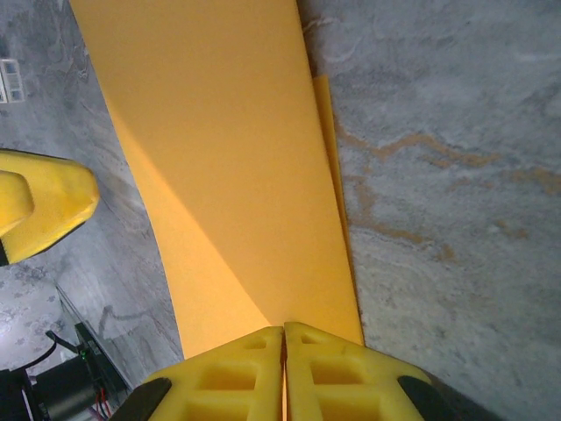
**Question:** Tell which is farther away: pixel (x=173, y=150) or the table located at (x=455, y=174). Use a full sentence.
**Answer:** Of pixel (x=173, y=150) and the table located at (x=455, y=174), the one farther from the camera is pixel (x=173, y=150).

**Question:** Is pixel (x=289, y=238) nearer to the camera than pixel (x=184, y=183), or the other way round? Use a full sentence.
**Answer:** Of the two, pixel (x=184, y=183) and pixel (x=289, y=238), the one nearest the camera is pixel (x=289, y=238).

**Question:** When you look at this photo, can you tell me which of the two, pixel (x=74, y=169) or pixel (x=216, y=323), is positioned farther away from the camera that took it? Use a full sentence.
**Answer:** Comparing pixel (x=74, y=169) with pixel (x=216, y=323), the object at greater depth is pixel (x=74, y=169).

**Question:** the depth at pixel (x=532, y=119)? Tell me briefly.
**Answer:** From the lens, pixel (x=532, y=119) is about 4cm away.

